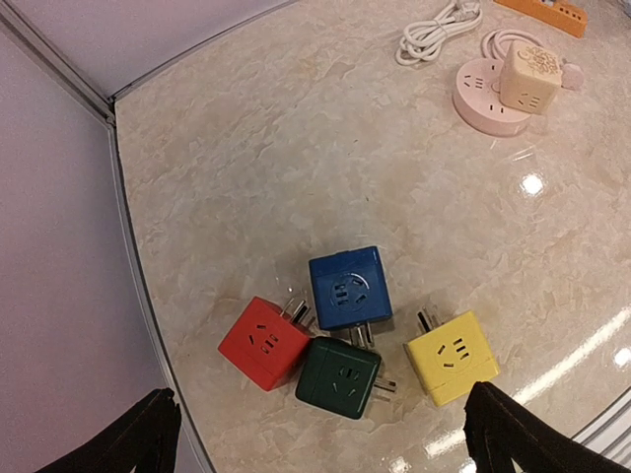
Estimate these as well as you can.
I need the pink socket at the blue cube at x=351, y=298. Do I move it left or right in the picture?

left

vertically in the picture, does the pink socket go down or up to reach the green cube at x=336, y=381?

down

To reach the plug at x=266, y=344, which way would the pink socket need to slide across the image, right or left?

left

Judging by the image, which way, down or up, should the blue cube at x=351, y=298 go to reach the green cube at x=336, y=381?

down

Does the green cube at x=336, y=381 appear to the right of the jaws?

Yes

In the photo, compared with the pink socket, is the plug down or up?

down

